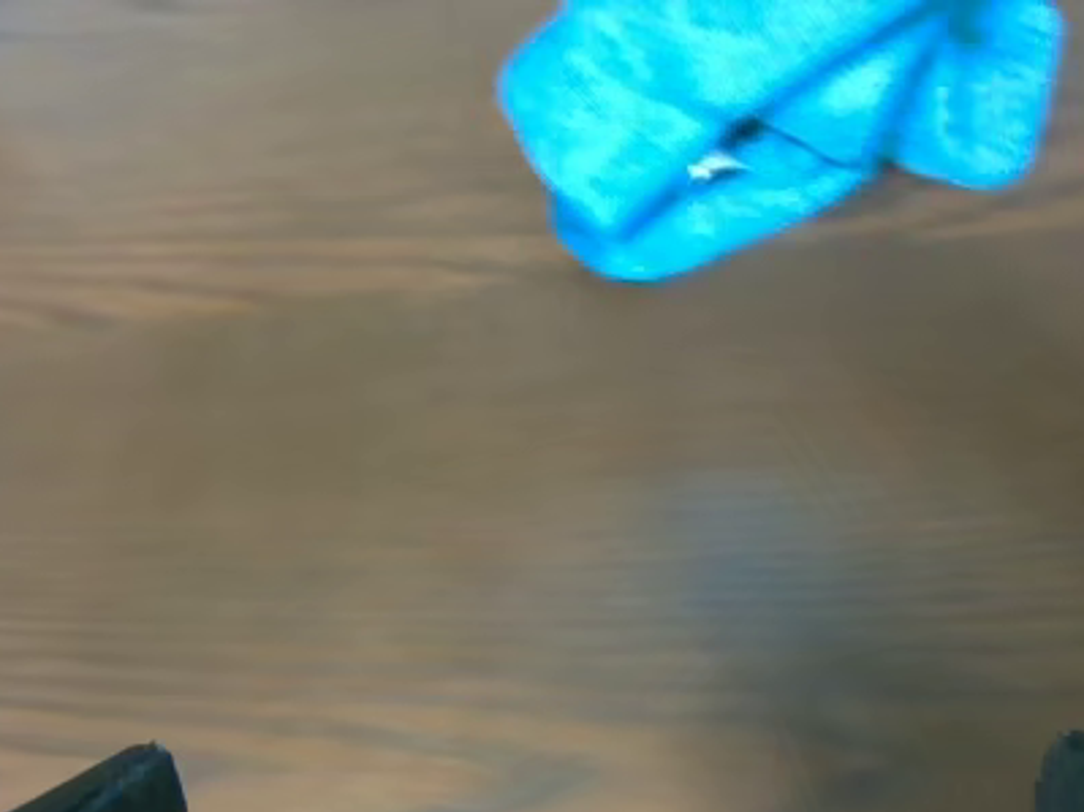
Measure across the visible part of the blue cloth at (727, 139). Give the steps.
Real span ≈ 18.2 cm
Opposite edges: (520, 139), (1039, 139)
Span in the image = 1039 - 520 = 519 px
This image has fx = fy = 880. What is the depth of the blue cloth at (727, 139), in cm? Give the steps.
Distance = focal length · real span / span in the image = 880 · 18.2 / 519 = 30.9 cm
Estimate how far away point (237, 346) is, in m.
0.337
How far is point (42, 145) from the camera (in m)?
0.425
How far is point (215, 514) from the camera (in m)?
0.300
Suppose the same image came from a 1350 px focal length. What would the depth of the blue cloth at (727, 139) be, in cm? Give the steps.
Distance = focal length · real span / span in the image = 1350 · 18.2 / 519 = 47.3 cm
